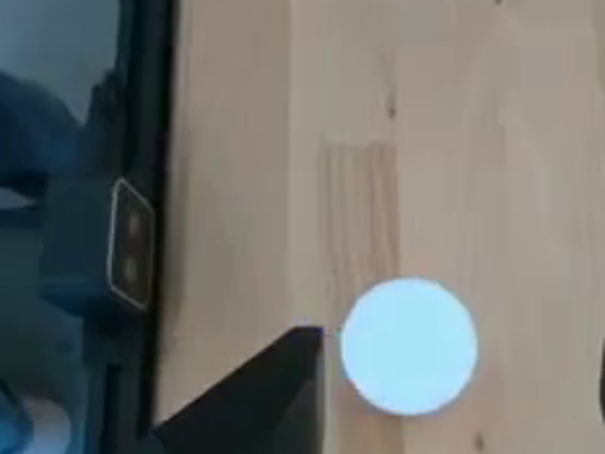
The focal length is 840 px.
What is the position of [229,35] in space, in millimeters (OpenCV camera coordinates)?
(-32, -88, 390)

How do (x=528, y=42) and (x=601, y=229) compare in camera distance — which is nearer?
(x=601, y=229)

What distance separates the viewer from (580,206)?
0.353 metres

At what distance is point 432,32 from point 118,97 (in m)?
0.143

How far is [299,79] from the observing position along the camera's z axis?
38.1 centimetres

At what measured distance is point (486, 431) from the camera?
1.081 ft

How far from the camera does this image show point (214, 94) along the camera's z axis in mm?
382

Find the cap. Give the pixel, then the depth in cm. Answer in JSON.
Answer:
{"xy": [408, 341], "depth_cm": 27.6}

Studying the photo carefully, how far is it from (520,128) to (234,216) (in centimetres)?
13.1

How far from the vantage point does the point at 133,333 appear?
34.2 cm

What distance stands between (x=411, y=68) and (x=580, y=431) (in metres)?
0.173

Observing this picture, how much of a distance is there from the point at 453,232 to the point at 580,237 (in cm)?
5.5

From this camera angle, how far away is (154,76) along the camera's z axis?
15.13 inches

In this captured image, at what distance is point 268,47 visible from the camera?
1.269 ft

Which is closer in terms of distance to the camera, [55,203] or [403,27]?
[55,203]

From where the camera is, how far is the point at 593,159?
359 mm

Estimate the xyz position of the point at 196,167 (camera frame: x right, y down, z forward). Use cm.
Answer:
(-4.5, -2.6, 37.3)

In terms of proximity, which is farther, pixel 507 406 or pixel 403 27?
pixel 403 27
